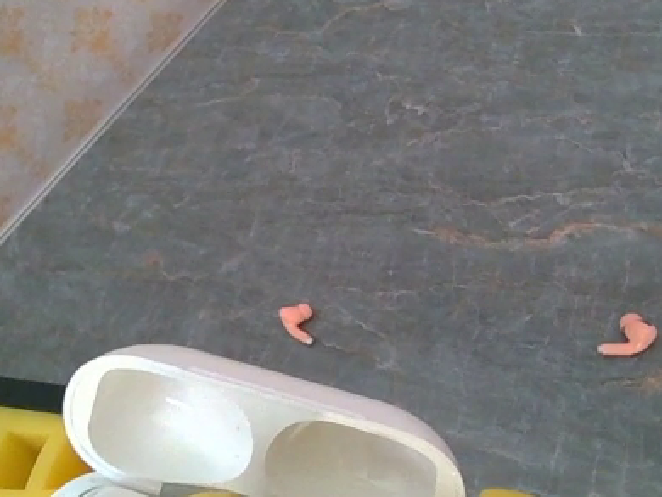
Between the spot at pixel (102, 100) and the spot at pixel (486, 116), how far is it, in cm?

45.3 cm

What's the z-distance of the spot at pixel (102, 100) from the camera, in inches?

29.7 in

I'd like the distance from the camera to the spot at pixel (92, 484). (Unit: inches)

3.9 in

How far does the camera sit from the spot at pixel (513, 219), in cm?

44.4 cm

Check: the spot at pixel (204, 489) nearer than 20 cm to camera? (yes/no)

yes

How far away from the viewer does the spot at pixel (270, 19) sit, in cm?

67.1 cm

